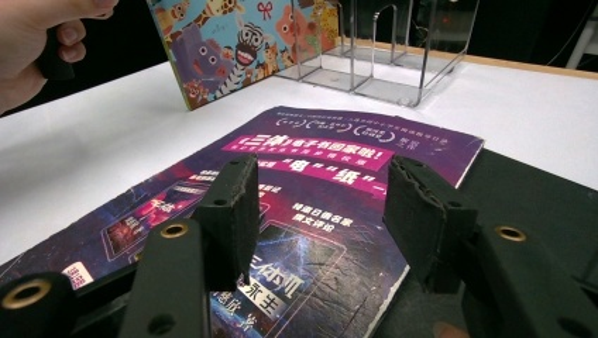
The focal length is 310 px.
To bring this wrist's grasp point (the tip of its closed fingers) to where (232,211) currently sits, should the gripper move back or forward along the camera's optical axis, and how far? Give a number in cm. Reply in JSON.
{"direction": "back", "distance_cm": 3.8}

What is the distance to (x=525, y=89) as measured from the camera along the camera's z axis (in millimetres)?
327

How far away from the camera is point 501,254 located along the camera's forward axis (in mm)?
62

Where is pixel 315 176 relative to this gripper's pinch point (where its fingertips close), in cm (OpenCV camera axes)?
(0.1, -0.2, 6.8)

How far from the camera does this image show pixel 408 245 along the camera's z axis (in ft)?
0.298

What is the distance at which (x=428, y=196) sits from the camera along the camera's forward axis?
0.263 feet

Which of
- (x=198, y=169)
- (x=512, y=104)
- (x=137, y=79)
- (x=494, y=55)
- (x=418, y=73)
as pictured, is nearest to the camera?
(x=198, y=169)

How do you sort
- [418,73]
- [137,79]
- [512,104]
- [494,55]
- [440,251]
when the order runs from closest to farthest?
[440,251] < [512,104] < [418,73] < [137,79] < [494,55]

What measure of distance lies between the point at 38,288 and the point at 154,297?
0.023 m

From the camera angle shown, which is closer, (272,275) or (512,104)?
(272,275)

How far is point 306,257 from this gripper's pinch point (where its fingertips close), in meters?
0.042

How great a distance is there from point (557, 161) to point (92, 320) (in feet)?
0.985

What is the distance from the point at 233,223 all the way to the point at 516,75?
0.411m

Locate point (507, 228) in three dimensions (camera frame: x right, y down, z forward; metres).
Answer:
(0.048, 0.014, 0.070)

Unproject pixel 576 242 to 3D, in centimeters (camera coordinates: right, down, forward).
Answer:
(12.5, 3.3, 13.7)

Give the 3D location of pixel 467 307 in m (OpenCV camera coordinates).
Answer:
(0.040, 0.033, 0.072)

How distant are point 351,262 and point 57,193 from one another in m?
0.270

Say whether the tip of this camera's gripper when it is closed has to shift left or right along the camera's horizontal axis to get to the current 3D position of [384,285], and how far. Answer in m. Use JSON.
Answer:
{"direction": "right", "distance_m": 0.026}

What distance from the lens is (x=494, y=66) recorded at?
0.379m

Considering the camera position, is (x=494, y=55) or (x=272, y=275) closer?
(x=272, y=275)

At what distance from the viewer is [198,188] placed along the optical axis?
204mm

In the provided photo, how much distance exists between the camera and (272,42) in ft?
1.337

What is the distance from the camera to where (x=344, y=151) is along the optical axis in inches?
7.76

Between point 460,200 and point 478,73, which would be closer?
point 460,200

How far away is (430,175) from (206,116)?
0.307m

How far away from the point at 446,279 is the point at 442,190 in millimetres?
23

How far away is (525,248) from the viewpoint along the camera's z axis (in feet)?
0.208
